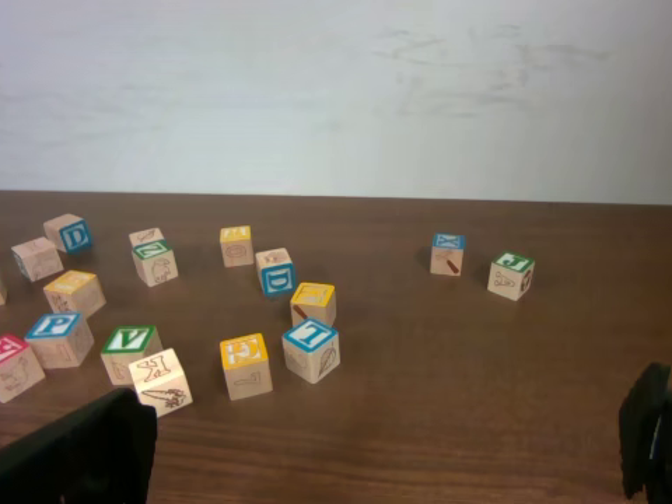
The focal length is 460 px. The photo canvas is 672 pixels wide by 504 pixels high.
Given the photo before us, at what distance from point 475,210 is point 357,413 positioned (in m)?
0.37

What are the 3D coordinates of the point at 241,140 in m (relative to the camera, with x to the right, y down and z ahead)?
(-0.127, -0.151, 0.626)

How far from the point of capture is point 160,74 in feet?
1.96

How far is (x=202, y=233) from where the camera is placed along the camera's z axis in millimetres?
559

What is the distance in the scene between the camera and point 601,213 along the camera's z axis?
570 millimetres

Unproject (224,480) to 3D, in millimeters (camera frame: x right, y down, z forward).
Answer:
(-65, 134, 270)

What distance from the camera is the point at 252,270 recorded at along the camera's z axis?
0.48m

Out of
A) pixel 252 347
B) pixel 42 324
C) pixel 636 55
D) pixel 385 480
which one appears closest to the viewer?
pixel 385 480

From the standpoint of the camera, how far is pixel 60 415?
0.32 metres

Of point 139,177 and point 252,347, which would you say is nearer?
point 252,347

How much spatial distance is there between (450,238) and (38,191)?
2.016 ft

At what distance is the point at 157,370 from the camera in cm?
30.9

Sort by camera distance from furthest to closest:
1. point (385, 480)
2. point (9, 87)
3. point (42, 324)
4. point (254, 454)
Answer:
point (9, 87) > point (42, 324) > point (254, 454) > point (385, 480)

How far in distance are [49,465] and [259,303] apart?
1.180 feet

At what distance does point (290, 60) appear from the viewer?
0.57 m

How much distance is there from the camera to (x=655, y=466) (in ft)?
0.26

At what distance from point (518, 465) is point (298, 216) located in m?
0.41

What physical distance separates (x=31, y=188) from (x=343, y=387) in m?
0.63

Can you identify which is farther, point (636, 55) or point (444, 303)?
point (636, 55)

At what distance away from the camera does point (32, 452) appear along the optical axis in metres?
0.07

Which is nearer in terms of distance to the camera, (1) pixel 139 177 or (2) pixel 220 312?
(2) pixel 220 312

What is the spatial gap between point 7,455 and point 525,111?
607mm

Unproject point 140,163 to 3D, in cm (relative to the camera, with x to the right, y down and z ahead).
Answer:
(-27.6, -12.6, 66.1)
